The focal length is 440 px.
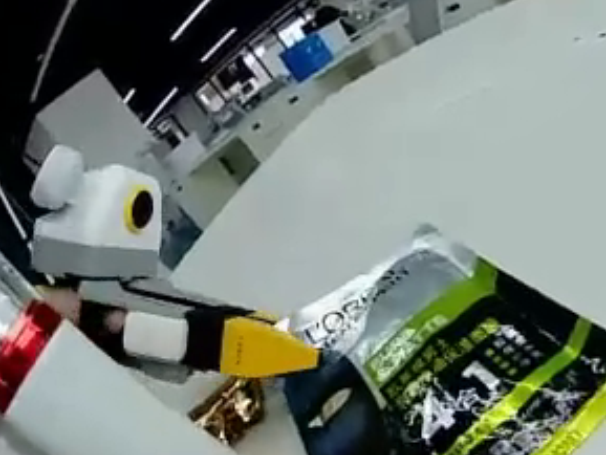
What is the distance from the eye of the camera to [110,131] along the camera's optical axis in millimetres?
4099

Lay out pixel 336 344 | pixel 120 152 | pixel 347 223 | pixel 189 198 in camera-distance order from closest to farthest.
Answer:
1. pixel 336 344
2. pixel 347 223
3. pixel 189 198
4. pixel 120 152

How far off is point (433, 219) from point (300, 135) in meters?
0.654

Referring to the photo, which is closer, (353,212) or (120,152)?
(353,212)

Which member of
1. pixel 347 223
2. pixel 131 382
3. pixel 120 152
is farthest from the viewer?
pixel 120 152

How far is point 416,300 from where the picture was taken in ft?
0.647

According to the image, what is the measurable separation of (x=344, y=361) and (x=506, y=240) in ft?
0.314

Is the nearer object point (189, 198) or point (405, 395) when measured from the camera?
point (405, 395)

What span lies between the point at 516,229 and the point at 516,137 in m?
0.106

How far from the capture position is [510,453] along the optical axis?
107 millimetres

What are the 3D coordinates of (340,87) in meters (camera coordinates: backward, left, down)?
(-2.768, -0.202, -0.908)

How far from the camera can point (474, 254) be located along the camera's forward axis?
0.193 meters

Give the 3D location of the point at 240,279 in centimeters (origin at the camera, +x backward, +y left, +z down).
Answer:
(-42.5, 6.2, 4.9)

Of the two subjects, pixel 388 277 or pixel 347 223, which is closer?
pixel 388 277

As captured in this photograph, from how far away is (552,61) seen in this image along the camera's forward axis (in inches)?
13.43

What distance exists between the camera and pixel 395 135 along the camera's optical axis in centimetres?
44.8

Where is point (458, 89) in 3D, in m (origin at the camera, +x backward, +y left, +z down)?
(-0.444, -0.158, -0.155)

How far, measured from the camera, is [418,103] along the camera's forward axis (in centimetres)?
49.4

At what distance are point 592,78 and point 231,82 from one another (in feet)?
18.952

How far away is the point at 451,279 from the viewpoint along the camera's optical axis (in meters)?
0.191

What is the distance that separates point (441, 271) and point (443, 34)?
0.802 metres

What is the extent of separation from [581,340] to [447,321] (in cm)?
6.1

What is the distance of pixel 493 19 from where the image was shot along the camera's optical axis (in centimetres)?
69.1
